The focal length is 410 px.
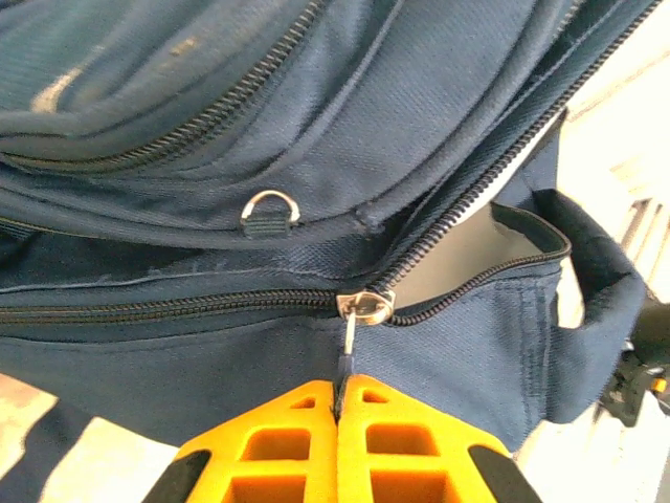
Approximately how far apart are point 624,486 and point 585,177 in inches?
15.12

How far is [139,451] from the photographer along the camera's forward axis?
221 millimetres

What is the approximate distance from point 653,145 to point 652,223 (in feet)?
0.395

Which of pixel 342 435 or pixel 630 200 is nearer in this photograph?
pixel 342 435

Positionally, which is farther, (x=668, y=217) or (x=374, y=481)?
(x=668, y=217)

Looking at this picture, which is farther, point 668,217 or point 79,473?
point 668,217

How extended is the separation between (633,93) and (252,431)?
750mm

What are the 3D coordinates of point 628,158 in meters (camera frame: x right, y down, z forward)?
(0.475, -0.143, 0.643)

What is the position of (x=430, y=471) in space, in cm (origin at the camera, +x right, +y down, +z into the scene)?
(1.4, 3.2, 5.8)

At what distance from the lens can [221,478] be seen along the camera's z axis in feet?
0.187

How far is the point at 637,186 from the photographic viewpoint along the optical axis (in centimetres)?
65.5

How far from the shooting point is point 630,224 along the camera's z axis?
581 mm

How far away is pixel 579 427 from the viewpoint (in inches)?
15.00

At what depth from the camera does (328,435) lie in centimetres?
6.7

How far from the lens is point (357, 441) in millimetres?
65

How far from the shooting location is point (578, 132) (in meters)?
0.613
